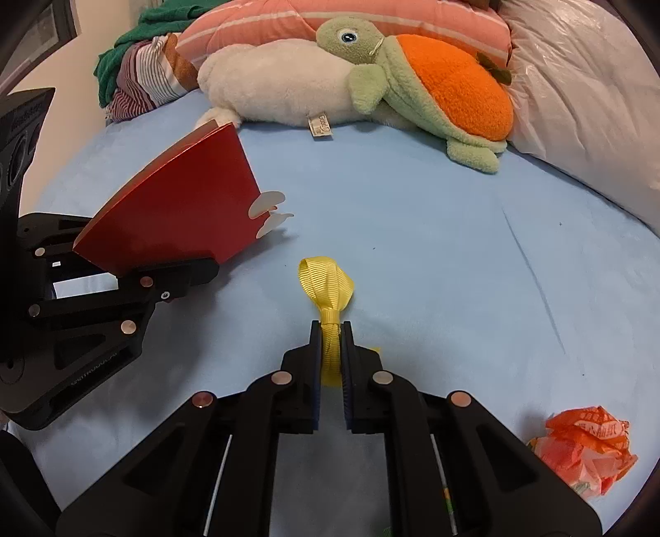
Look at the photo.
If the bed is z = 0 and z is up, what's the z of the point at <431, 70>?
79mm
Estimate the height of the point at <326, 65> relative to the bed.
70mm
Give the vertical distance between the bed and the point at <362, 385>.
50mm
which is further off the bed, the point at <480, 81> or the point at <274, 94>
the point at <480, 81>
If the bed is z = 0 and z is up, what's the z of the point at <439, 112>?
44mm
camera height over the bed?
138mm
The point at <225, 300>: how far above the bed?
0mm
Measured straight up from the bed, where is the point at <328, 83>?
53mm
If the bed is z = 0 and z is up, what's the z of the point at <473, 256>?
0mm
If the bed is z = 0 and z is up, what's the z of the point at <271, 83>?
60mm
